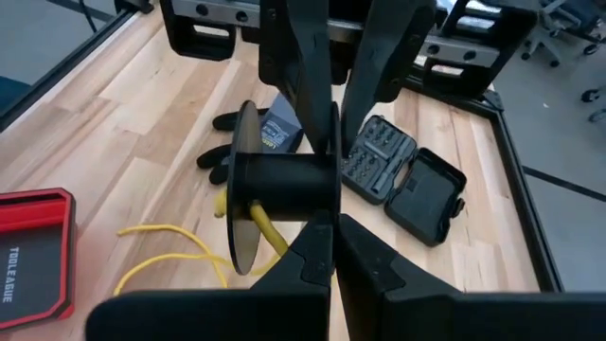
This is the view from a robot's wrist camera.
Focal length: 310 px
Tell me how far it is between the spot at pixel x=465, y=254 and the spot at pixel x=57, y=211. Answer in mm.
About 490 millimetres.
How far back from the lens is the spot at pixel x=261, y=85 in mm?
About 512 millimetres.
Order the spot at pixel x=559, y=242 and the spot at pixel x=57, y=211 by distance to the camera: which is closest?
The spot at pixel x=57, y=211.
